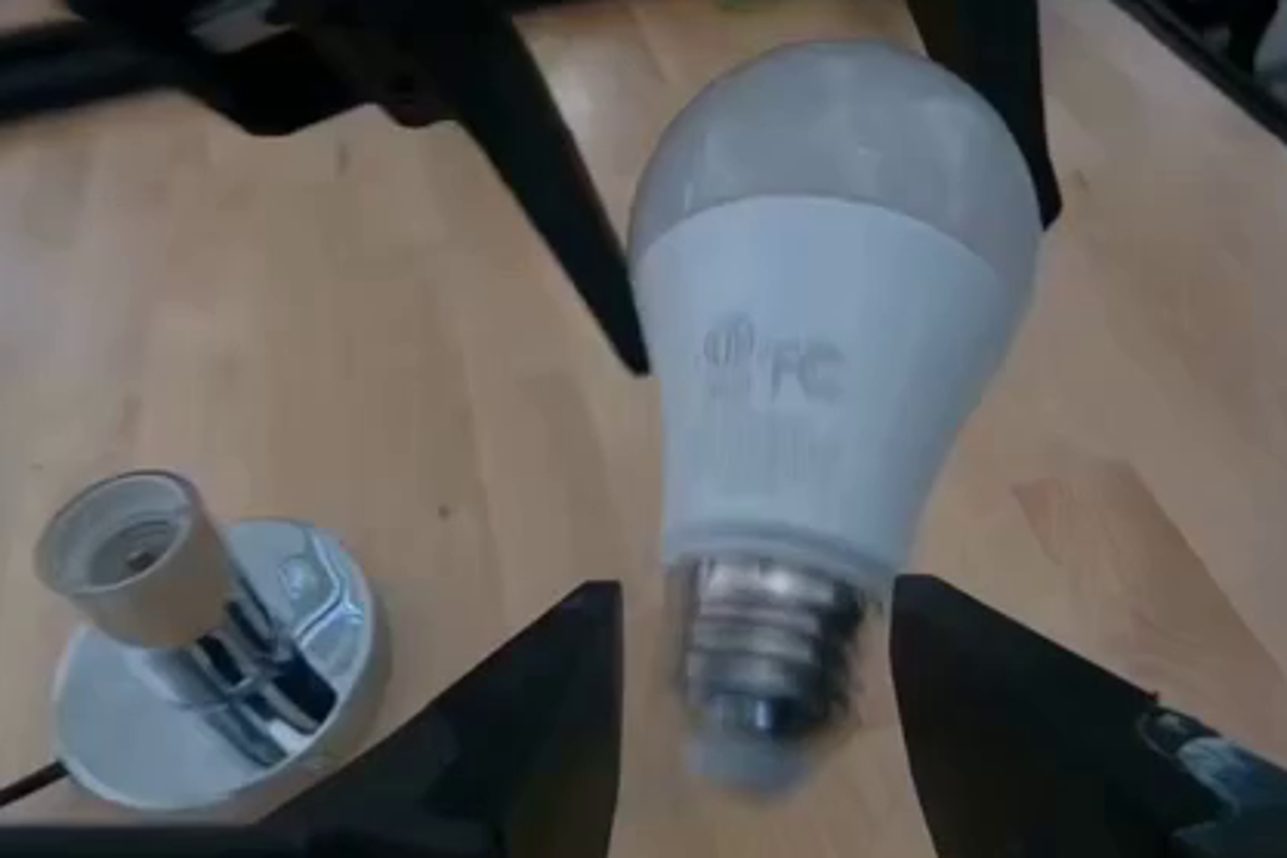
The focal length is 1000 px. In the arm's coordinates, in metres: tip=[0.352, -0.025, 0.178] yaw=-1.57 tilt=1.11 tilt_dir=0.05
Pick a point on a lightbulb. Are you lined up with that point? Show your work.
Lightbulb: at (834, 254)
Spot straight below the gripper: (761, 625)
Gap right in the picture ~ 0.011 m
Gap up in the picture ~ 0.037 m
Picture right, in the arm's axes = (cos(yaw), sin(yaw)) = (cos(-1.57), sin(-1.57)) = (0.001, -1.000)
Picture up, in the arm's axes = (-sin(yaw), cos(yaw)) = (1.000, 0.001)
Move = gap right * picture right + gap up * picture up = 0.011 * (0.001, -1.000) + 0.037 * (1.000, 0.001) = (0.037, -0.011) m
Goal = tip + move = (0.352, -0.025) + (0.037, -0.011) = (0.389, -0.036) m
Length of the move = sqrt(0.037**2 + (-0.011)**2) = 0.039 m
Lined up (within 0.02 m)? 0.039 >= 0.02, so no
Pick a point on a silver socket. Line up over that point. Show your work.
Silver socket: at (205, 643)
Spot straight below the gripper: (761, 625)
Gap right in the picture ~ -0.150 m
Gap up in the picture ~ 0.087 m
Picture right, in the arm's axes = (cos(yaw), sin(yaw)) = (cos(-1.57), sin(-1.57)) = (0.001, -1.000)
Picture up, in the arm's axes = (-sin(yaw), cos(yaw)) = (1.000, 0.001)
Move = gap right * picture right + gap up * picture up = -0.150 * (0.001, -1.000) + 0.087 * (1.000, 0.001) = (0.087, 0.150) m
Goal = tip + move = (0.352, -0.025) + (0.087, 0.150) = (0.439, 0.125) m
Length of the move = sqrt(0.087**2 + 0.150**2) = 0.173 m
Lined up already (within 0.02 m)? 0.173 >= 0.02, so no
